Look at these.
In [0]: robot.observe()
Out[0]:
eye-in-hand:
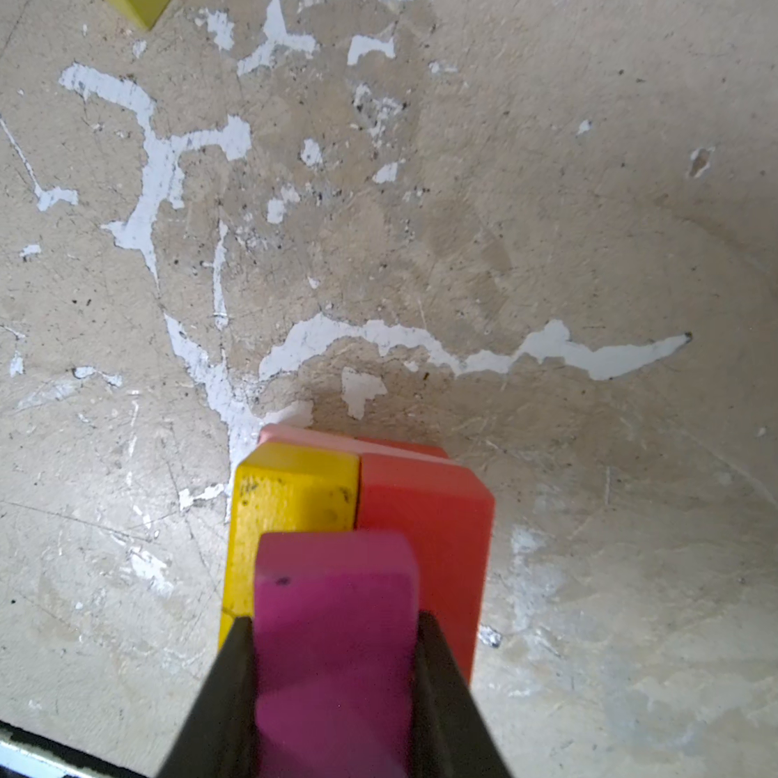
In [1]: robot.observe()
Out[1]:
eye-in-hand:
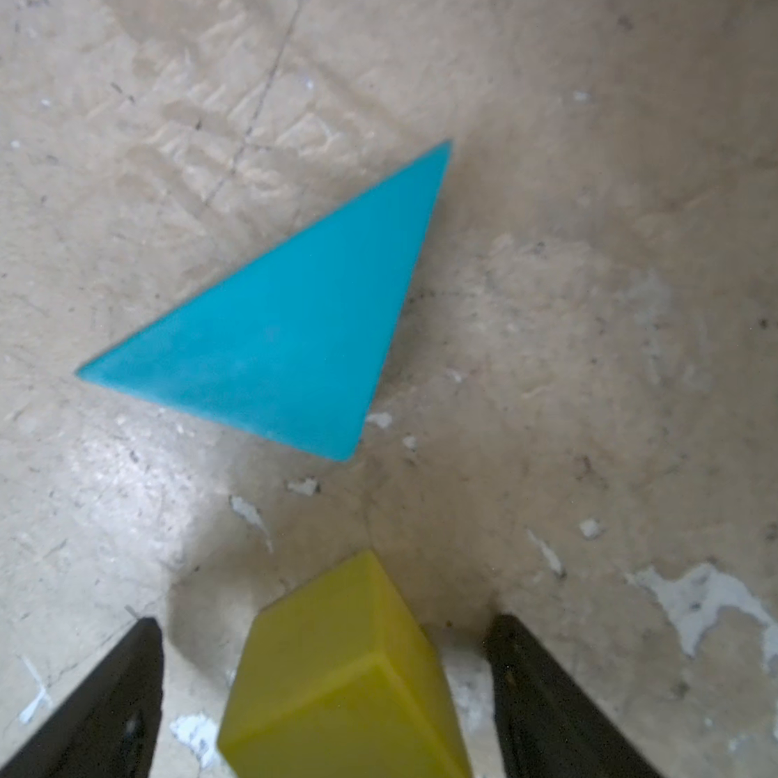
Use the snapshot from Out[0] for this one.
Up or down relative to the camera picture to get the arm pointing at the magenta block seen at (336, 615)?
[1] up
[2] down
1
